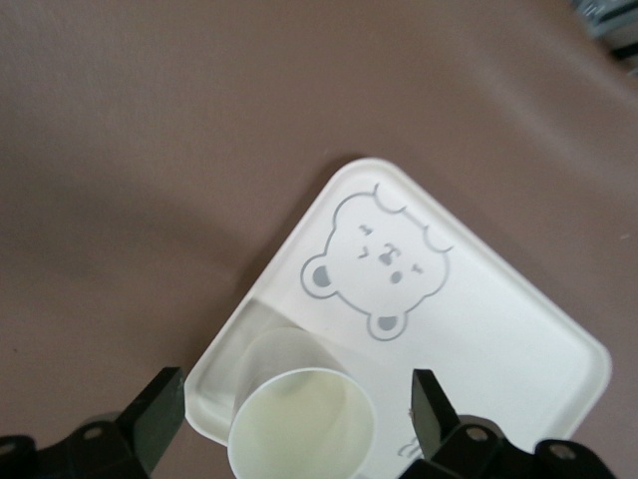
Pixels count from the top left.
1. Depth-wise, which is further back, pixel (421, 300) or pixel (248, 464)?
pixel (421, 300)
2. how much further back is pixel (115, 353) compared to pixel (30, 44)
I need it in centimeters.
3.6 centimetres
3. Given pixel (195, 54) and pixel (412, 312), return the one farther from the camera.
pixel (412, 312)
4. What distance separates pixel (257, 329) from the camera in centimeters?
26.2 centimetres
